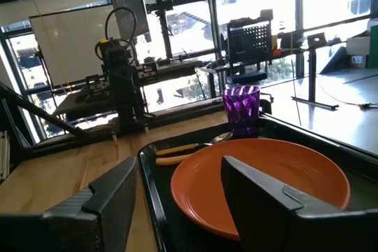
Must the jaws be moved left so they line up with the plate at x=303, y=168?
no
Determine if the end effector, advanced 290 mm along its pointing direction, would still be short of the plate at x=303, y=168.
no
